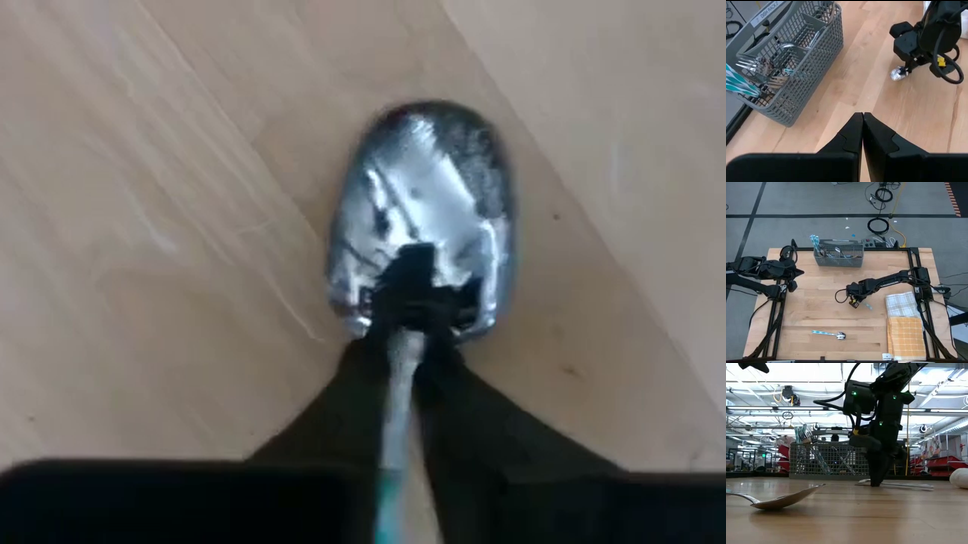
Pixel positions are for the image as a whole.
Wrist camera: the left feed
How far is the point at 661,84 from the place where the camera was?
10.0cm

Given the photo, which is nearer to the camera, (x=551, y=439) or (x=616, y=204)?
(x=551, y=439)

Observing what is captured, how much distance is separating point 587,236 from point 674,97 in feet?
0.107

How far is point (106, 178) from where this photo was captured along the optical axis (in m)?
0.105

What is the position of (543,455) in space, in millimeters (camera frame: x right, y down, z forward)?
(22, 23, 60)

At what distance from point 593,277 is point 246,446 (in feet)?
0.283

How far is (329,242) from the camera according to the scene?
0.106 metres

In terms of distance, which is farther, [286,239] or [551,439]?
[286,239]

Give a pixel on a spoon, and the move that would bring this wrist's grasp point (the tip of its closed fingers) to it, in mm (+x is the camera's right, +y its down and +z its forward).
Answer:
[426,204], offset (4, -33, -10)

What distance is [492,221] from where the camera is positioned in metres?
0.100

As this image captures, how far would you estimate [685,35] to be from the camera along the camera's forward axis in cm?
9.9

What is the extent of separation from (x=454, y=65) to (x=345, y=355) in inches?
2.46

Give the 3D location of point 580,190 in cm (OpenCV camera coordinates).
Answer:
(4.5, -1.7, 10.4)

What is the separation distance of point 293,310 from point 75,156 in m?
0.057

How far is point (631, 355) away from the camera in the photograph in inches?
4.26

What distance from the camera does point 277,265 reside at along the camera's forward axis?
0.107 metres

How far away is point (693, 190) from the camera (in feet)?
0.338
